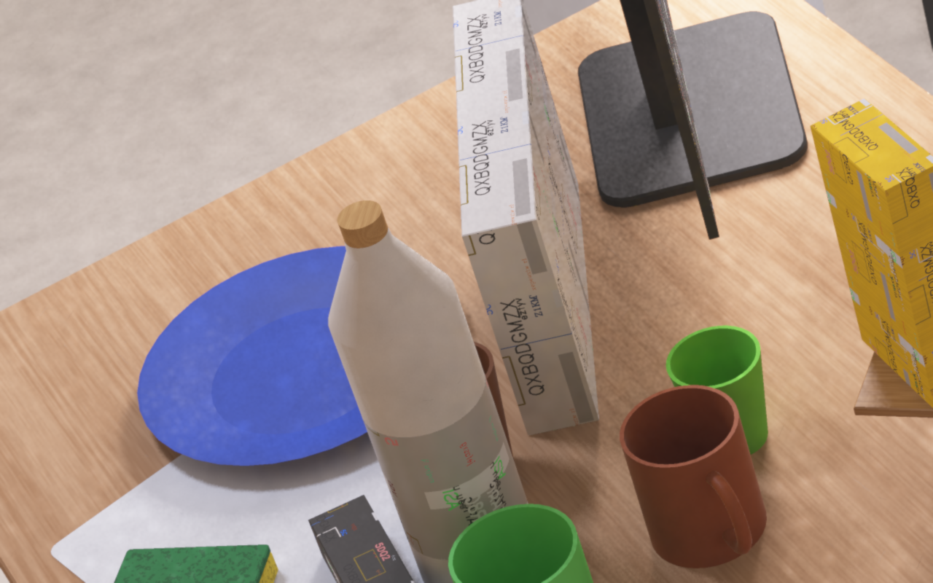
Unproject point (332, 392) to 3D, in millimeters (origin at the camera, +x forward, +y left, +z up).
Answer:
(2482, 102, -77)

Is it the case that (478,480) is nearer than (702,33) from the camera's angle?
Yes

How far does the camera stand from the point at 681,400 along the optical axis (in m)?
2.244

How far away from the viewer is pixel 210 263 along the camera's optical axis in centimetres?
266.4

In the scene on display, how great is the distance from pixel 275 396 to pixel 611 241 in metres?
0.290

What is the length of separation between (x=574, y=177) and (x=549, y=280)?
12.22 inches

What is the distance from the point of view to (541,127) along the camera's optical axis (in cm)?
243.9

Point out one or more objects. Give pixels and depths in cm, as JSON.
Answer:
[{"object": "mug", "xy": [693, 476], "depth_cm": 218.1}, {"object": "cup", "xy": [725, 372], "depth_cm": 232.5}]

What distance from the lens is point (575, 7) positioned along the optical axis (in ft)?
12.522

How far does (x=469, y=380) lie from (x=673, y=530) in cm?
17.8

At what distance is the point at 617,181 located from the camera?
2589mm

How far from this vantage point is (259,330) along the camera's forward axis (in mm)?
2568

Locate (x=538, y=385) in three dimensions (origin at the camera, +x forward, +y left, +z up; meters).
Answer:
(2.360, -0.052, -0.068)

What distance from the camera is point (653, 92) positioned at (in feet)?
8.553

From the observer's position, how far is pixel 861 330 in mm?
2224

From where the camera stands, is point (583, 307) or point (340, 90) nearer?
point (583, 307)

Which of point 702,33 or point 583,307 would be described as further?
point 702,33

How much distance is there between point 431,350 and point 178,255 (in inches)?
23.28
